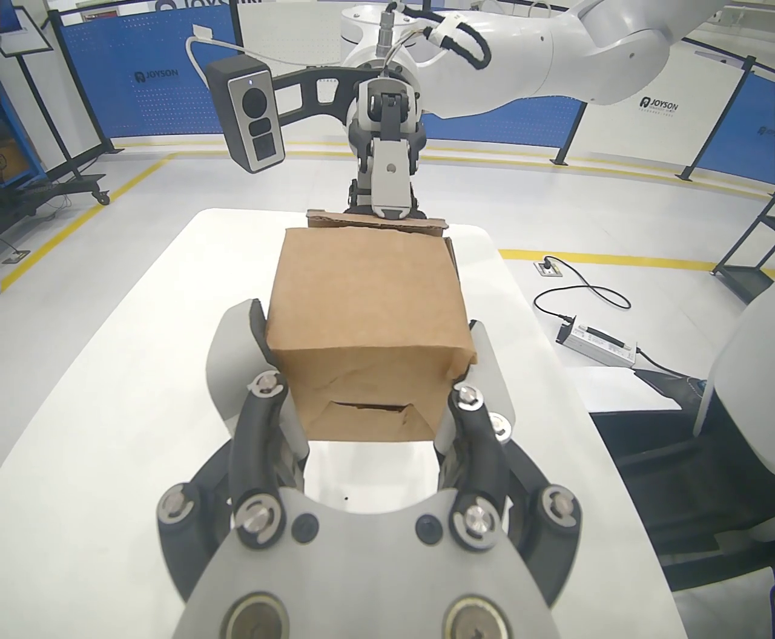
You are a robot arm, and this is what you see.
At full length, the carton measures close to 10 cm.
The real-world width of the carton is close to 7 cm.
